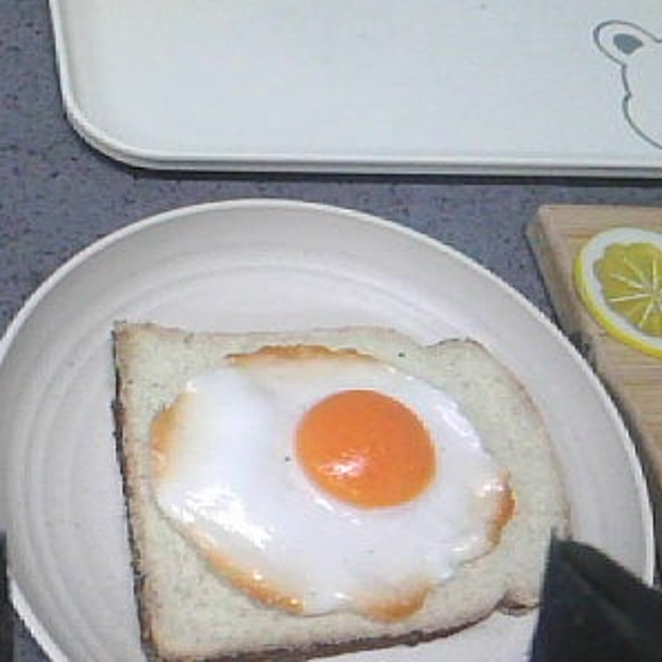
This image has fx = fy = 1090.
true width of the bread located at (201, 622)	13.4 cm
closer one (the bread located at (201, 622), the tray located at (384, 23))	the bread
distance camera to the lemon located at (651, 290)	39.8 cm
